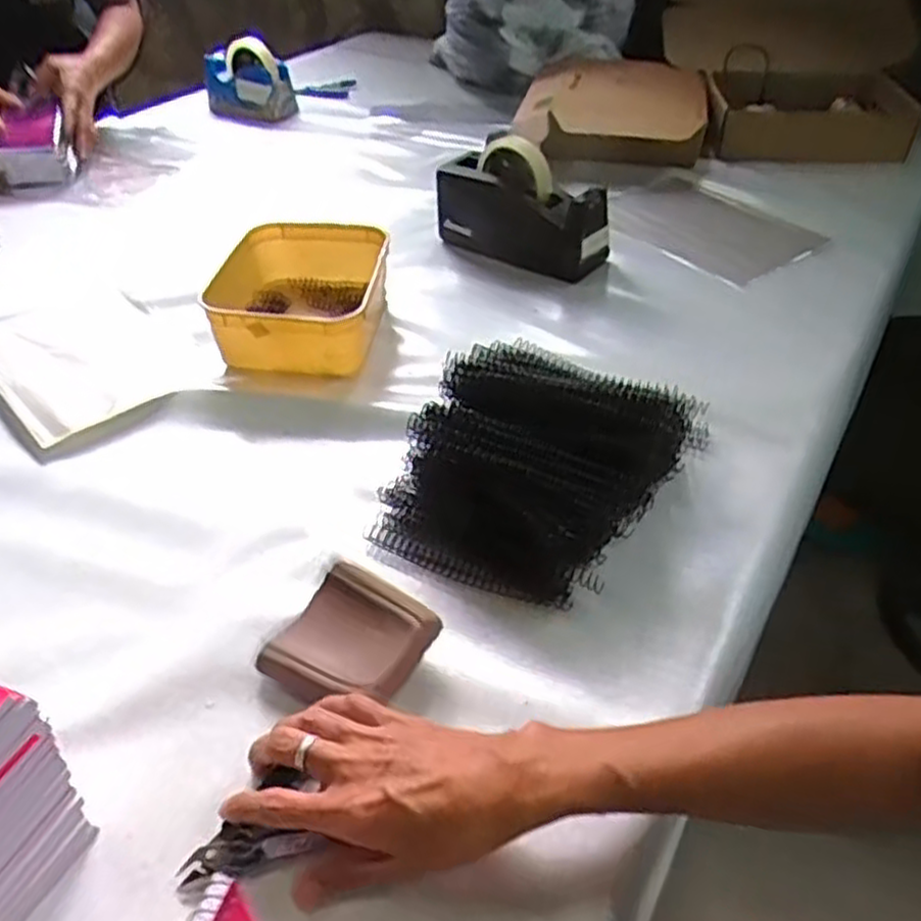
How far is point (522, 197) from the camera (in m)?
0.845
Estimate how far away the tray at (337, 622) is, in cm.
47.5
